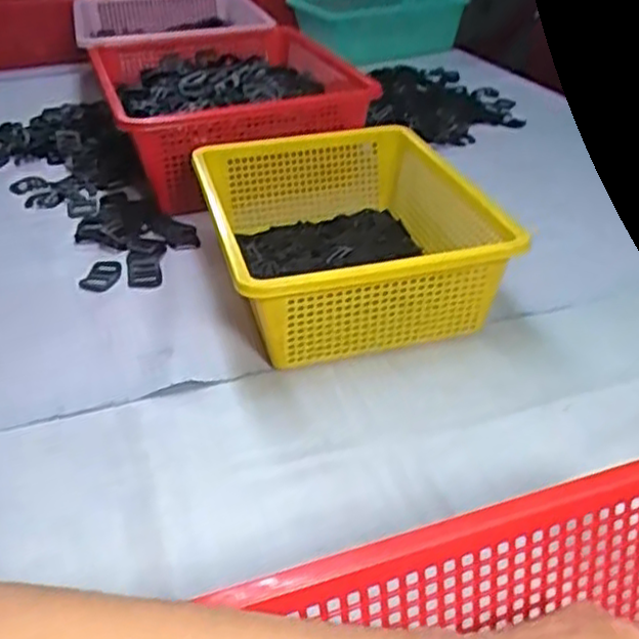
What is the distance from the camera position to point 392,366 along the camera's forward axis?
2.025 feet

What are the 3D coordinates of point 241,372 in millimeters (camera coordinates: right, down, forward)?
(-65, 44, 622)

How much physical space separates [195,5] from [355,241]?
2.733 ft

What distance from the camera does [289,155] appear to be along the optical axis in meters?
0.788

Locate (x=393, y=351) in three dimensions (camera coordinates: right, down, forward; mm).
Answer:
(63, 27, 631)

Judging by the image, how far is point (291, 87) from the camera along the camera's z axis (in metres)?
0.962

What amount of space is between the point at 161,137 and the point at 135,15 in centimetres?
69.2

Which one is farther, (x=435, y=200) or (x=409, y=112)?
(x=409, y=112)

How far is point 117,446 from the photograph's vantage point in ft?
1.792

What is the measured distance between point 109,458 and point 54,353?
159 mm

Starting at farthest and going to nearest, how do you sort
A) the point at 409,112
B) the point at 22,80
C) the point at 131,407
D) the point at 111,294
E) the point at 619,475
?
the point at 22,80 → the point at 409,112 → the point at 111,294 → the point at 131,407 → the point at 619,475

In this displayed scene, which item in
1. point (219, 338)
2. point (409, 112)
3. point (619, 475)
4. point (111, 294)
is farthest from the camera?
point (409, 112)

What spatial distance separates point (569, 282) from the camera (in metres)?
0.733

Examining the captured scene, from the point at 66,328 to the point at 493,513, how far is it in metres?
0.491

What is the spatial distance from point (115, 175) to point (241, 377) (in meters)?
0.487

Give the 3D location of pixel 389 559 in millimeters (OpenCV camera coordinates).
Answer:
(29, 99, 307)

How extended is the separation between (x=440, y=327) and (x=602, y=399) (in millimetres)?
141

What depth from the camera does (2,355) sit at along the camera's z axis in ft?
2.155

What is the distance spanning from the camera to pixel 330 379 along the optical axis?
0.611m

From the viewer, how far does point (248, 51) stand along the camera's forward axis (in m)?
1.059

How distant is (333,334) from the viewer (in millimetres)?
606

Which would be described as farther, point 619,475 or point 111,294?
point 111,294

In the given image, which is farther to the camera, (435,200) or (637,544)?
(435,200)
